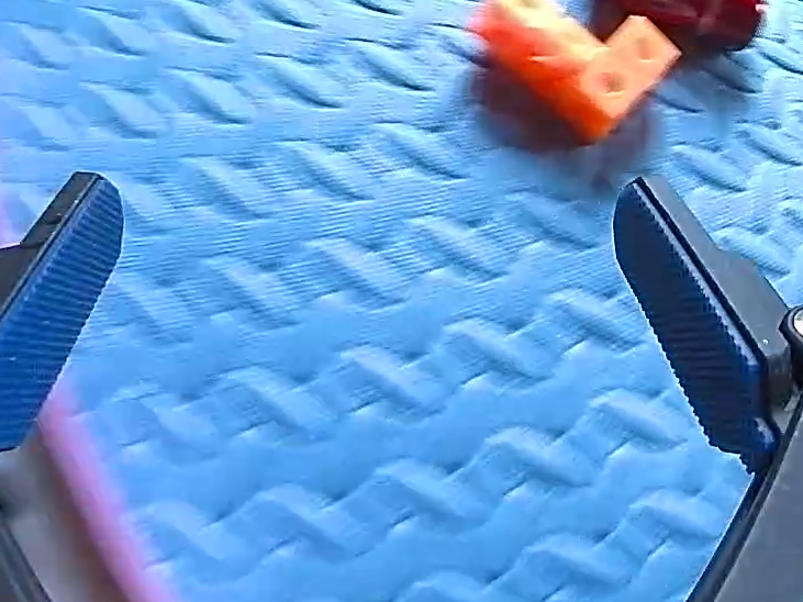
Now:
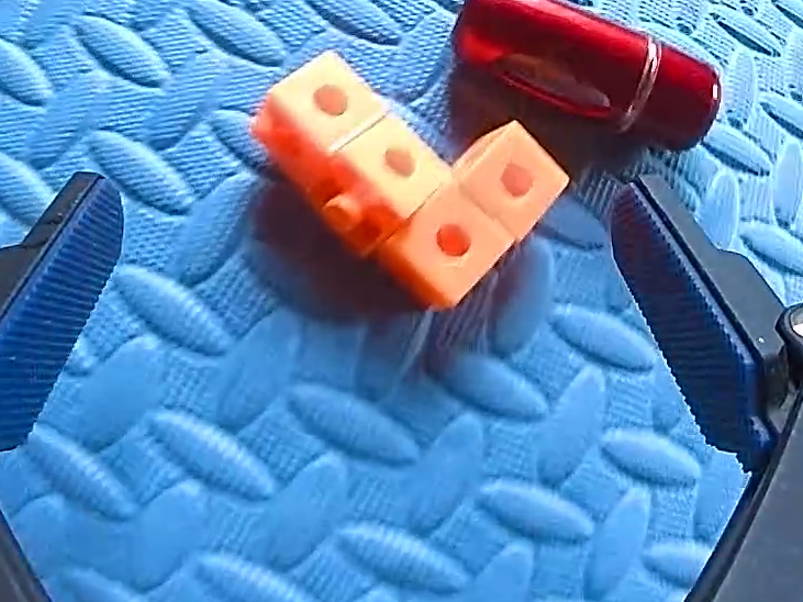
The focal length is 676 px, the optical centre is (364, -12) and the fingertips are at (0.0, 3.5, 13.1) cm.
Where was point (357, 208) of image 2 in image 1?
[549, 61]
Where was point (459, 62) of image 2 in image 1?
out of view
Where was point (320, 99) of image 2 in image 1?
out of view
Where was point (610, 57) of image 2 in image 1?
out of view
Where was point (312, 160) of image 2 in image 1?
[518, 36]
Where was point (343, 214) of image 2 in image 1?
[540, 66]
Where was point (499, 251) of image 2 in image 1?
[640, 90]
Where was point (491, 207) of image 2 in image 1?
[632, 63]
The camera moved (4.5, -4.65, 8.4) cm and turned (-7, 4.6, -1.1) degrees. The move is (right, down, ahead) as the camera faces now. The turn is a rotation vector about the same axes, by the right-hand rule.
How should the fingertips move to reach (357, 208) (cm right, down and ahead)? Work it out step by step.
Same point in image 1: (549, 61)
Lens distortion: small
With the camera's turn undone = (549, 61) rotated by (7, -4.6, 1.1) degrees = (490, -20)
Parallax in y = -20 − 208 = -228 px
Pixels from centre = -20 − (-12) = -8 px
Depth = (focal length × move down − pixels from centre × move ahead) / parallax = (676 × (-4.65) − (-8) × 8.4) / (-228) = (-3143.4 − (-67.2)) / (-228) = -3076.2 / (-228) = 13.5 cm
Right of the camera ≈ -0.1 cm
Down from the camera ≈ 4.6 cm
Offset = (right, down, depth) − fingertips = (-0.1, 4.6, 13.5) − (0.0, 3.5, 13.1) = (-0.1, 1.1, 0.4) cm
Between the fingers? maybe
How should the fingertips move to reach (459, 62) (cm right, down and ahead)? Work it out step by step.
Same point in image 1: out of view, so can't triangulate
Estimated depth ≈ 18.3 cm
Right of the camera = (x − centre x) × depth / focal length = (459 − 364) × 18.3 / 676 = 2.6 cm
Down from the camera = (y − centre y) × depth / focal length = (62 − (-12)) × 18.3 / 676 = 2.0 cm
Offset = (right, down, depth) − fingertips = (2.6, 2.0, 18.3) − (0.0, 3.5, 13.1) = (2.6, -1.5, 5.2) cm
Between the fingers? no
